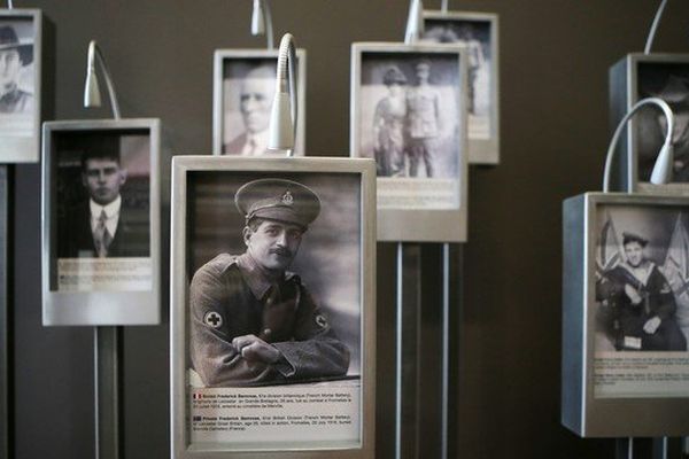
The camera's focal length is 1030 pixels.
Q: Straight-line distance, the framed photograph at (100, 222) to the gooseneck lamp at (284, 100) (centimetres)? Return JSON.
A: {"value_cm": 41.8}
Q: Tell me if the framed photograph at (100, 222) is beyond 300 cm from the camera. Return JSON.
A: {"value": false}
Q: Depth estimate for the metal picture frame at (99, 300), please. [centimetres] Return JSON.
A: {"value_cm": 122.6}
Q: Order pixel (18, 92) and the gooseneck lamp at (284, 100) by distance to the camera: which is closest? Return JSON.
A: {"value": "gooseneck lamp at (284, 100)"}
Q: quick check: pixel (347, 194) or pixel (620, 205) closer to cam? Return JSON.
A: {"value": "pixel (347, 194)"}
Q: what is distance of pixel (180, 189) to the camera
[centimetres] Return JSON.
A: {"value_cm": 91.3}
